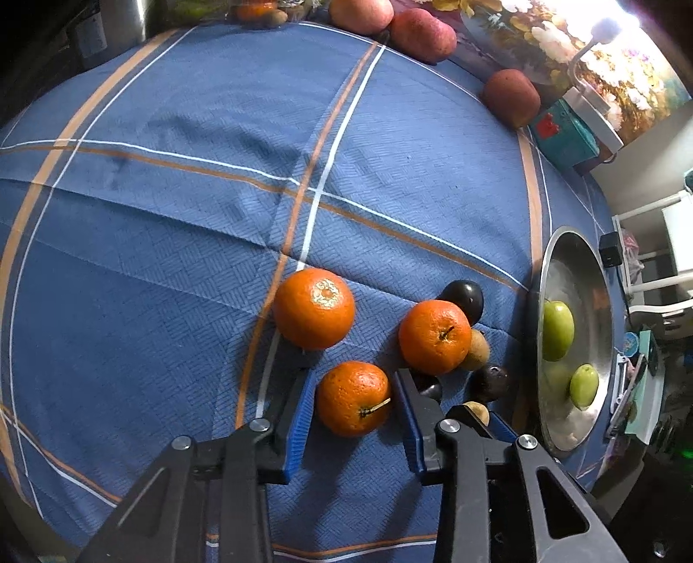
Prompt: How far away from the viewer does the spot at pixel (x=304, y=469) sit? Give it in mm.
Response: About 121 millimetres

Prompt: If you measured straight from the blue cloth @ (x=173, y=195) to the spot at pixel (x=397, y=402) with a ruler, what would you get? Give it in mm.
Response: About 155 millimetres

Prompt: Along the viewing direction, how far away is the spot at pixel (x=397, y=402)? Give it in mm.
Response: About 102 millimetres

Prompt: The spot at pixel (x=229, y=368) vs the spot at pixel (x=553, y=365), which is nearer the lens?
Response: The spot at pixel (x=229, y=368)

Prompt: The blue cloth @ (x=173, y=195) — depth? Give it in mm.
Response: About 114 millimetres

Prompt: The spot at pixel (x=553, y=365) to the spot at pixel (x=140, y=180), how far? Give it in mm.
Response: About 365 millimetres

